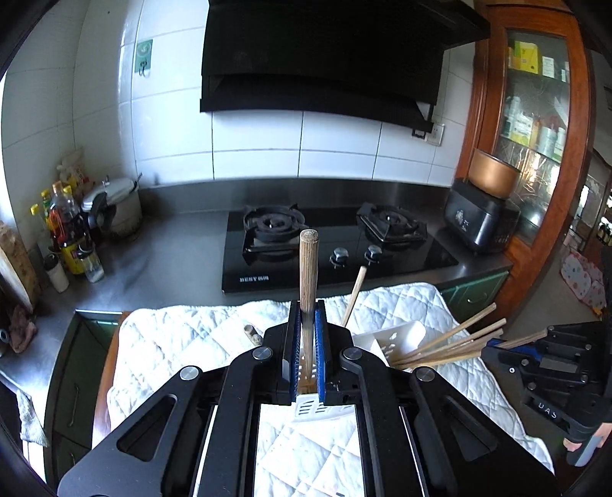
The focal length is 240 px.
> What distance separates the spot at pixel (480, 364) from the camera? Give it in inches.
13.9 in or so.
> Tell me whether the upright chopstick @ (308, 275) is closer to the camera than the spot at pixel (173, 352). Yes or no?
Yes.
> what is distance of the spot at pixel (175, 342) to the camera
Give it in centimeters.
36.2 cm or so.
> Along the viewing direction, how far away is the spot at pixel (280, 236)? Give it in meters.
About 0.676 m from the camera.
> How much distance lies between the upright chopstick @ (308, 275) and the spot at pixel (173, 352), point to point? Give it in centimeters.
About 38.6 cm, straight-line.
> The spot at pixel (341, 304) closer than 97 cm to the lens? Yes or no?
Yes.
